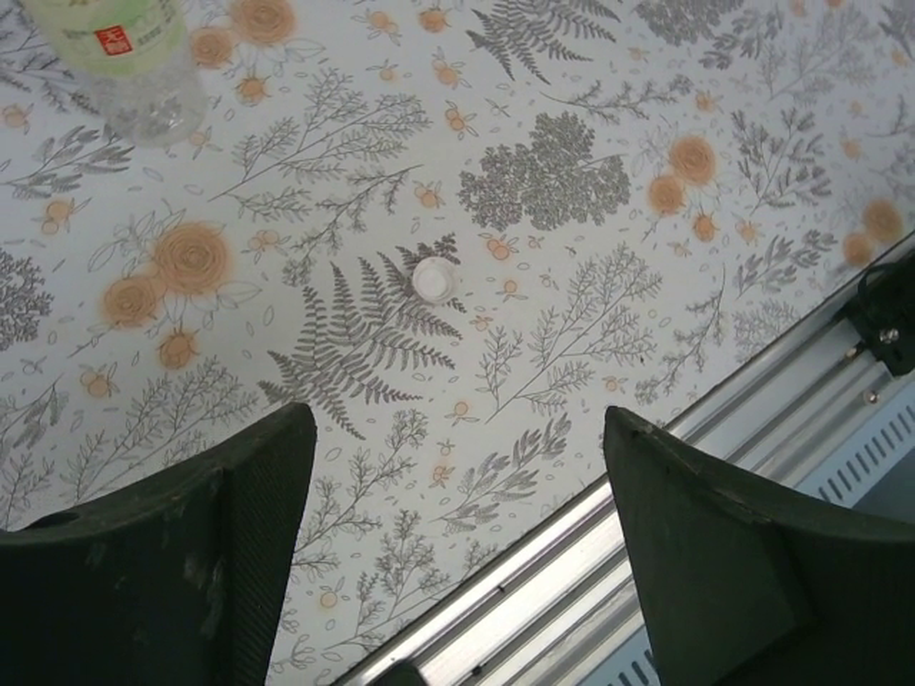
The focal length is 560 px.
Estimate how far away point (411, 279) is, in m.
0.365
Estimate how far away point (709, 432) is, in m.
0.395
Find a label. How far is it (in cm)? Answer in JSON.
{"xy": [103, 36], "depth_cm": 24.6}
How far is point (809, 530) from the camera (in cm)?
6.6
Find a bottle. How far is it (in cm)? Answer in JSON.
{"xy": [129, 46], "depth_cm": 25.7}
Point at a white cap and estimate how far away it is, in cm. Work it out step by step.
Location: (433, 275)
Edges: (415, 269), (454, 289)
Size in the image = sqrt((454 - 415)**2 + (289 - 269)**2) = 44 px
Physical size ~ 2.9 cm
Depth = focal length * physical size / size in the image = 560 * 2.9 / 44 = 36.9 cm
